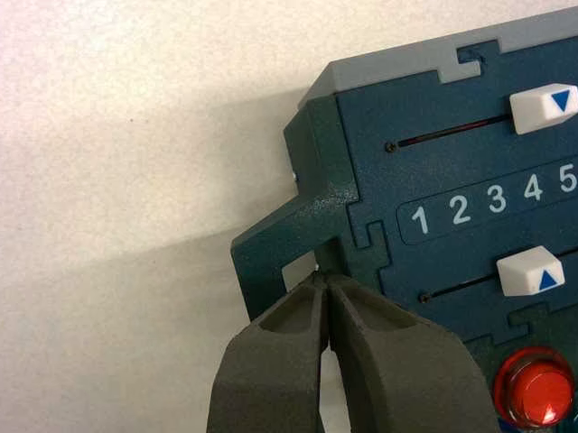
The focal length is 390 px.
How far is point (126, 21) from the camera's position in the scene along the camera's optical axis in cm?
19.0

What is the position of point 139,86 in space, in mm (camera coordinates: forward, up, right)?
(193, 64, -73)

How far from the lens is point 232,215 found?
0.204 meters

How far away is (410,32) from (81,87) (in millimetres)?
170

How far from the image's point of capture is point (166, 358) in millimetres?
206

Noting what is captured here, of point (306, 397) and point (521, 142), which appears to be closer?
point (306, 397)

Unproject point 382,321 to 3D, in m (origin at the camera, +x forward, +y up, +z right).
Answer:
(0.097, -0.026, 0.023)

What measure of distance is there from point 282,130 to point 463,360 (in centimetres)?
15.2

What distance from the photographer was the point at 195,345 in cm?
20.7

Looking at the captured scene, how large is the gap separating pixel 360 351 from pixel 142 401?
0.164m

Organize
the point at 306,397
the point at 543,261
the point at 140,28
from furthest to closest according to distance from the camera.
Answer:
the point at 140,28 → the point at 543,261 → the point at 306,397

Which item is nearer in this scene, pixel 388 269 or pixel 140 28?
pixel 388 269

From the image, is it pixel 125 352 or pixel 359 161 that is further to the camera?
pixel 125 352

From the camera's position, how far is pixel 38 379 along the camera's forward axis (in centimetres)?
20.0

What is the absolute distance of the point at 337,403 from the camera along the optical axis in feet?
0.687

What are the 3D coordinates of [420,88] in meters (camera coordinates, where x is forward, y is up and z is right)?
(0.132, 0.044, 0.045)

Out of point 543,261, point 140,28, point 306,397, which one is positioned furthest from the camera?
point 140,28

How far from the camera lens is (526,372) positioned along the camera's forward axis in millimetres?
141

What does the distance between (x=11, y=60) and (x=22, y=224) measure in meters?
0.077

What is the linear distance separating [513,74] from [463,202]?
0.160ft

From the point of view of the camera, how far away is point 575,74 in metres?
0.140

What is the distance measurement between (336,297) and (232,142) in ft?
0.376

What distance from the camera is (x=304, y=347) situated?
0.082 m
